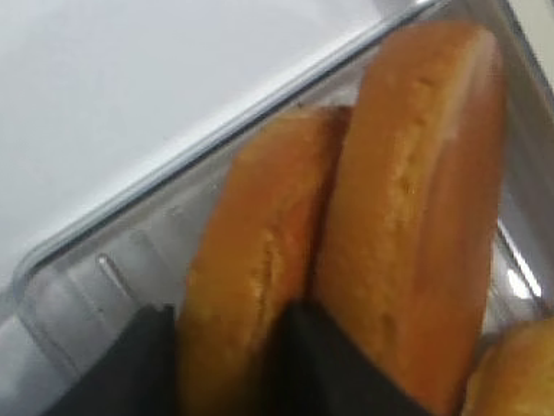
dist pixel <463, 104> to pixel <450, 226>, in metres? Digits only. 0.024
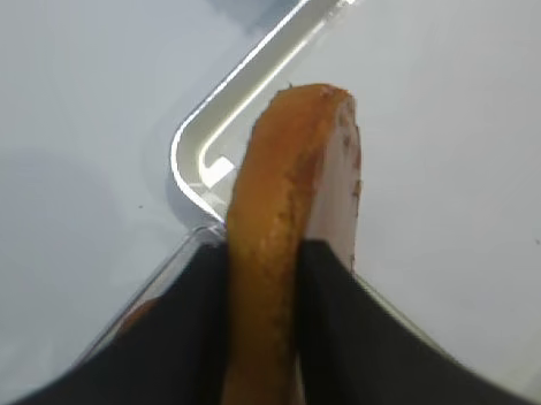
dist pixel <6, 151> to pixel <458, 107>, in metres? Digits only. 0.274
